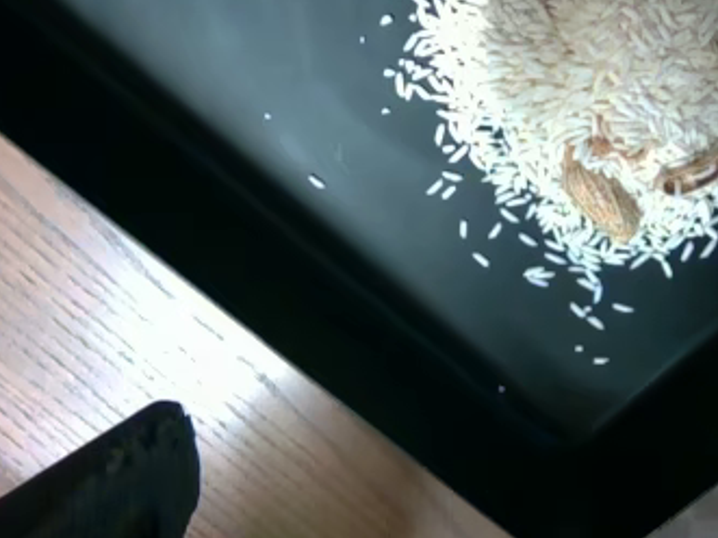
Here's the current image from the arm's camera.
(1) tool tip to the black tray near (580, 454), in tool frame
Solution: Right by 4.0 cm, then down by 10.8 cm, then forward by 9.8 cm.
